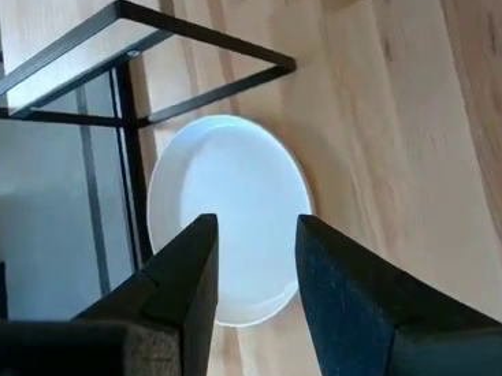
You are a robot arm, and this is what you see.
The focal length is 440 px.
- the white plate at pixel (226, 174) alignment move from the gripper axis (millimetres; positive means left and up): 7, -101
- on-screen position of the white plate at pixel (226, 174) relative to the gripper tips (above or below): above
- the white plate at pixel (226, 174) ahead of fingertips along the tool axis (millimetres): 290
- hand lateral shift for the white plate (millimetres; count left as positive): 7
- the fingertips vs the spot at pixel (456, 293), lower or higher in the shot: higher
